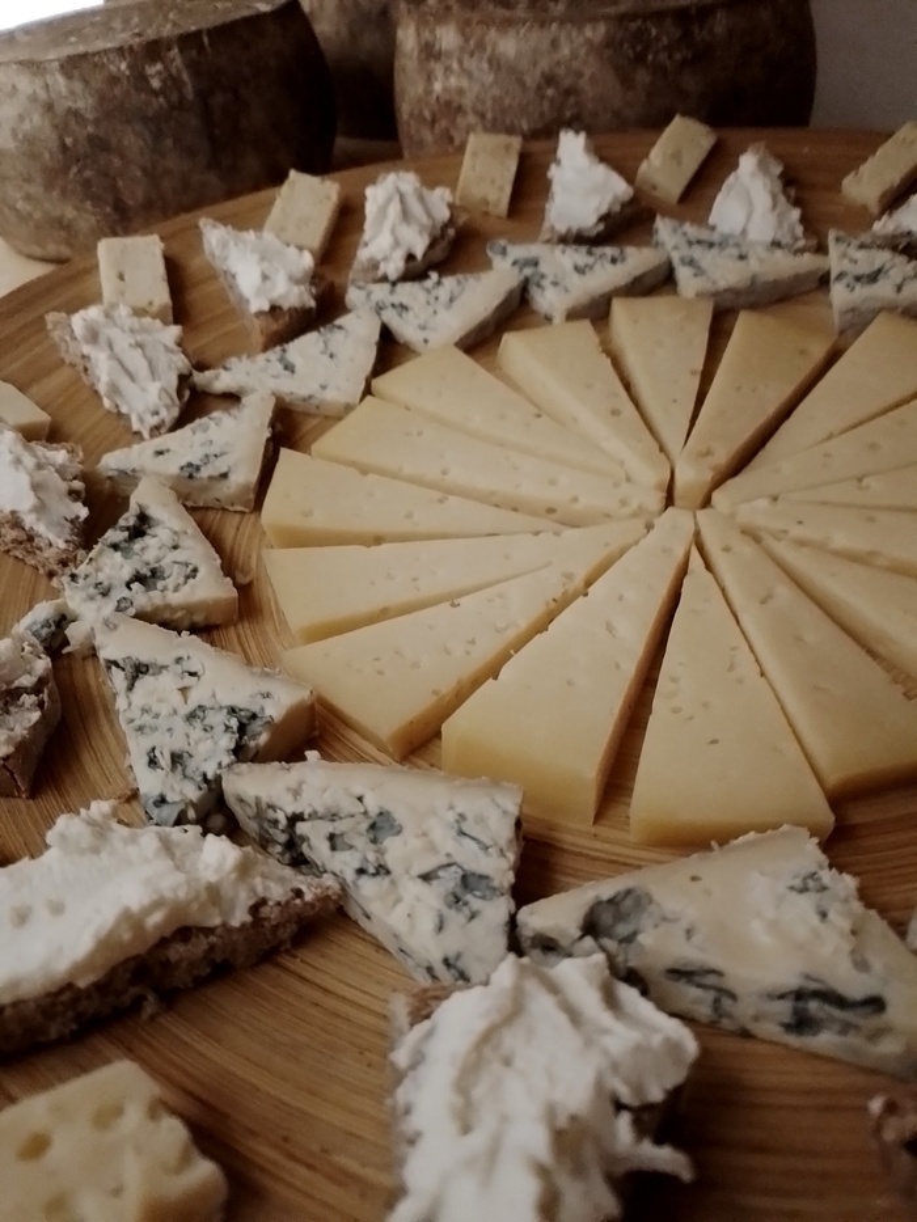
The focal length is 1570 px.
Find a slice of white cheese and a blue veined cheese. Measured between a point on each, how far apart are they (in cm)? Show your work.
Slice of white cheese: at (446, 646), depth ~ 34.6 cm
Blue veined cheese: at (396, 853), depth ~ 29.9 cm
Gap in the image plane ~ 3.9 cm
Depth gap = 34.6 - 29.9 = 4.7 cm
Straight-line distance = sqrt(gap in the image plane**2 + depth gap**2) = sqrt(3.9**2 + 4.7**2) = 6.1 cm
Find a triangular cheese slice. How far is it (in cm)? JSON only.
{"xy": [398, 575], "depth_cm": 36.7}
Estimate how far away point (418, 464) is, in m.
0.398
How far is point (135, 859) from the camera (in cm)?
29.0
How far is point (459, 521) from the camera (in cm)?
38.4
